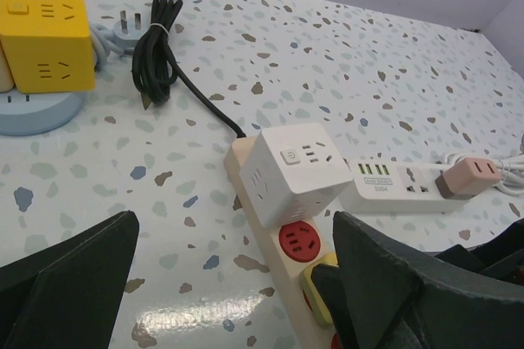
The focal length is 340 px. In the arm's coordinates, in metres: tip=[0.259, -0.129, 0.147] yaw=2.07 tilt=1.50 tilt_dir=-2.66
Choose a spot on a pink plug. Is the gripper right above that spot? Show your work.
Pink plug: at (468, 176)
Going straight down, the gripper lands at: (188, 302)
Offset right in the image: about 0.255 m
Offset up in the image: about 0.121 m
Image right, in the arm's axes = (cos(yaw), sin(yaw)) = (cos(2.07), sin(2.07)) = (-0.479, 0.878)
Image up, in the arm's axes = (-sin(yaw), cos(yaw)) = (-0.878, -0.479)
Move = offset right * image right + offset up * image up = 0.255 * (-0.479, 0.878) + 0.121 * (-0.878, -0.479) = (-0.228, 0.166) m
Target = tip + move = (0.259, -0.129) + (-0.228, 0.166) = (0.031, 0.037) m
Distance to move = sqrt((-0.228)^2 + 0.166^2) = 0.282 m
Lined up (within 0.02 m)? 0.282 >= 0.02, so no
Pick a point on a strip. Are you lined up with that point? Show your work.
Strip: at (269, 251)
Going straight down, the gripper lands at: (188, 302)
Offset right in the image: about 0.060 m
Offset up in the image: about 0.041 m
Image right, in the arm's axes = (cos(yaw), sin(yaw)) = (cos(2.07), sin(2.07)) = (-0.479, 0.878)
Image up, in the arm's axes = (-sin(yaw), cos(yaw)) = (-0.878, -0.479)
Move = offset right * image right + offset up * image up = 0.060 * (-0.479, 0.878) + 0.041 * (-0.878, -0.479) = (-0.065, 0.033) m
Target = tip + move = (0.259, -0.129) + (-0.065, 0.033) = (0.194, -0.096) m
Distance to move = sqrt((-0.065)^2 + 0.033^2) = 0.073 m
Lined up (within 0.02 m)? 0.073 >= 0.02, so no
